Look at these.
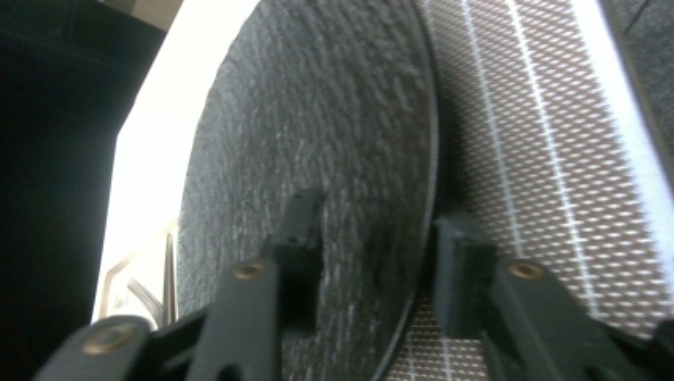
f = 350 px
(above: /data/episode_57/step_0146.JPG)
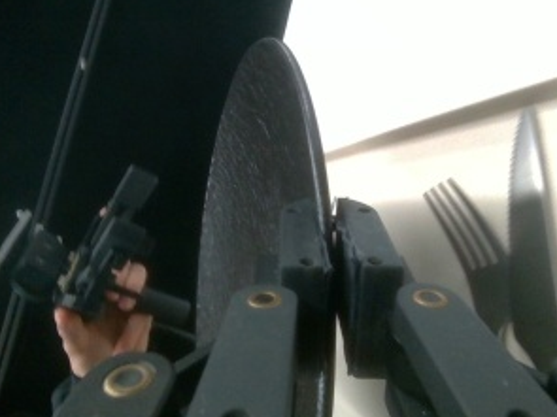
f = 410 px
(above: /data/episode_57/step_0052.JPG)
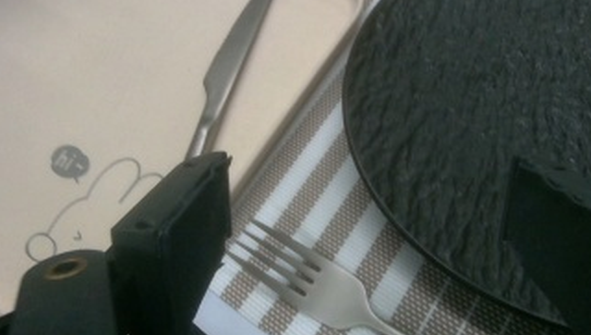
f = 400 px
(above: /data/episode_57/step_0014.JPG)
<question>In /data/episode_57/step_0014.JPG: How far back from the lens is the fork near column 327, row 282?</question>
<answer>Close to 0.174 m.</answer>
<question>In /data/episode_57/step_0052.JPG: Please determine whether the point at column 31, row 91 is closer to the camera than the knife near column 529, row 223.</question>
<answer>no</answer>
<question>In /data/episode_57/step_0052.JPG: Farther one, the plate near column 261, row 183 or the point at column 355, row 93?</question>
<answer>The point at column 355, row 93 is the more distant one.</answer>
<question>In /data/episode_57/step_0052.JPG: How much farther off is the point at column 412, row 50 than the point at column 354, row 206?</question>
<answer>My estimate is 0.168 m.</answer>
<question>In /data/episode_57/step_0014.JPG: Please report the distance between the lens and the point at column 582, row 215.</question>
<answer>Roughly 0.067 m from the viewpoint.</answer>
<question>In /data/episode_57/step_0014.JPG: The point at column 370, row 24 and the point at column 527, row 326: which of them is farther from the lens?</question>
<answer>The point at column 370, row 24 is farther.</answer>
